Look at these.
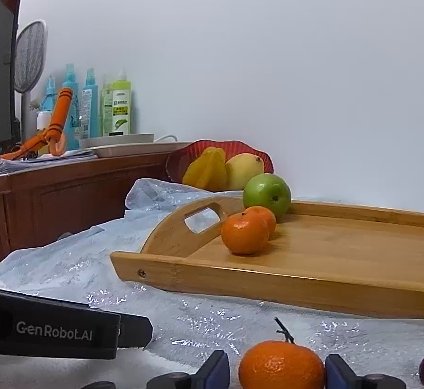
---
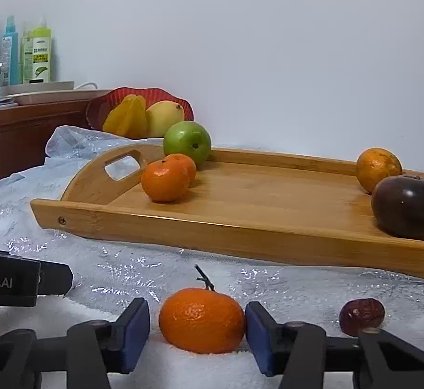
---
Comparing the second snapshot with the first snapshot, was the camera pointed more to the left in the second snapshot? no
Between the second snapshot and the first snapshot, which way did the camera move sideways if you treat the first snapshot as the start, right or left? right
